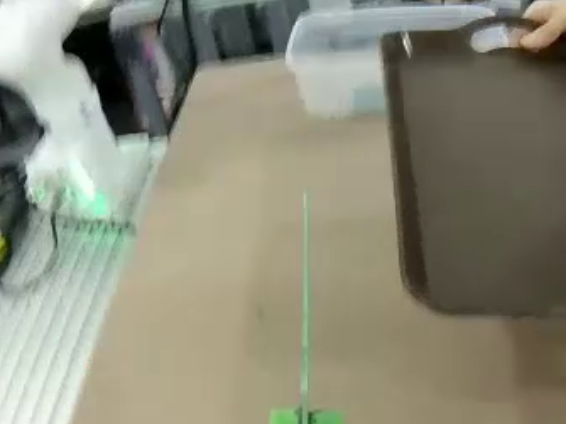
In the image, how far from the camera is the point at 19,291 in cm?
94.0

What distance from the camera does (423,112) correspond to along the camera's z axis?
21.44 inches

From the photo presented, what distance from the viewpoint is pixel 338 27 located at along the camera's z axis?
0.99 meters

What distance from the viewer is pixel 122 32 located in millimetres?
1989

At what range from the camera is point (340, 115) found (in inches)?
35.88

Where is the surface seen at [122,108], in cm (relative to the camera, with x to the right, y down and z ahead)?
(-66.3, -43.6, 244.2)

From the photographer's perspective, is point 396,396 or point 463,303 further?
point 396,396

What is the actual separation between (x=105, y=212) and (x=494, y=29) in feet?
2.36

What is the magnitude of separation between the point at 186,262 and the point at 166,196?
0.14 metres

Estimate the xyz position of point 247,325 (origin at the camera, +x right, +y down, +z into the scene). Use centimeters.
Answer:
(-3.8, 11.8, 62.9)

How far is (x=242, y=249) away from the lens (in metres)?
0.72

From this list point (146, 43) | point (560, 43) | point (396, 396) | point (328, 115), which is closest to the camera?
point (396, 396)

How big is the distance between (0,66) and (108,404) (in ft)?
1.90

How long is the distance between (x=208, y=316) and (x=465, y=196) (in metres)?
0.32

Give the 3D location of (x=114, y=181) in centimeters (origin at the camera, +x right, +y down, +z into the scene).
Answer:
(-31.3, -6.0, 110.0)

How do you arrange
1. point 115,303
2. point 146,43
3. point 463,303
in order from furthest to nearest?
point 146,43
point 115,303
point 463,303

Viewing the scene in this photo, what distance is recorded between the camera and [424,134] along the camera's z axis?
0.52 meters

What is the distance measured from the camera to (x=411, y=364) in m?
0.56

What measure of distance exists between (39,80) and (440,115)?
26.89 inches

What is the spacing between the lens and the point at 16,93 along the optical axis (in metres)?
3.26

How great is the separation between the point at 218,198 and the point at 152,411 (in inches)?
12.83

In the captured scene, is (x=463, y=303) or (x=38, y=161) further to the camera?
(x=38, y=161)

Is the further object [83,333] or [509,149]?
[83,333]
